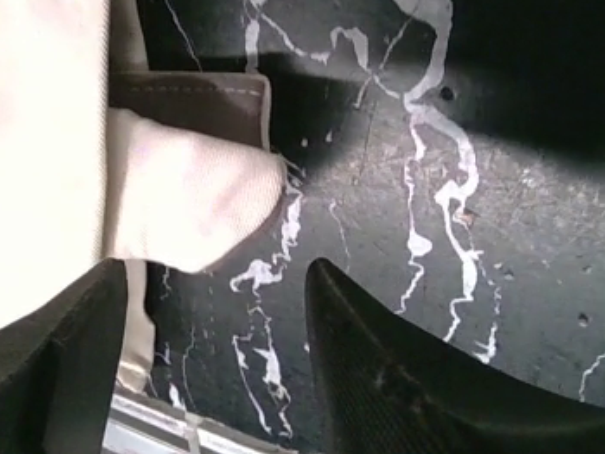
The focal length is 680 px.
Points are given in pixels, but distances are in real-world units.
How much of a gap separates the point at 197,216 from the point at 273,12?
0.06m

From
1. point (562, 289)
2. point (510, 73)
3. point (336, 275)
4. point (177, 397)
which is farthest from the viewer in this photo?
point (177, 397)

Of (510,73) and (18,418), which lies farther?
(510,73)

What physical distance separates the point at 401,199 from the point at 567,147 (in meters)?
0.04

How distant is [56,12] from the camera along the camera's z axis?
0.17 metres

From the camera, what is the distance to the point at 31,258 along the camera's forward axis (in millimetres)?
237

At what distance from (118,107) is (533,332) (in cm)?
13.7

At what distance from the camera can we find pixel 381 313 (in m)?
0.11

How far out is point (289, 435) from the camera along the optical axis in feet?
0.85

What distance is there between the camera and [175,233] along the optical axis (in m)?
0.19

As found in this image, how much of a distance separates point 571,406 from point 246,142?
136mm

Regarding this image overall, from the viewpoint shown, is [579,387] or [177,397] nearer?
[579,387]

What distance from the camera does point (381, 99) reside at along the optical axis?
0.18m

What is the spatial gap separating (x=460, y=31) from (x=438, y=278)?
2.77 inches

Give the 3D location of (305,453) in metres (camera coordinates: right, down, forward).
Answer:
(0.000, 0.084, 0.260)

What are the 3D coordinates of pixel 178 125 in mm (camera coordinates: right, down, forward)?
(-38, -31, 203)

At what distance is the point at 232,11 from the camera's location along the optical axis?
0.19 meters

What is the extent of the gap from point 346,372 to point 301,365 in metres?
0.13

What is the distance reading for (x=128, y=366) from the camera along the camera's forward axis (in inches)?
10.81

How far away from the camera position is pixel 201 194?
0.592 ft

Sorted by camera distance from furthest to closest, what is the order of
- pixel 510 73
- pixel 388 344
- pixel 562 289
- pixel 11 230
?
pixel 11 230, pixel 562 289, pixel 510 73, pixel 388 344

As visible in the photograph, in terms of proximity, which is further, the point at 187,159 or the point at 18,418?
the point at 187,159

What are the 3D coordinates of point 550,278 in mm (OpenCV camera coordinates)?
(64, 13, 184)
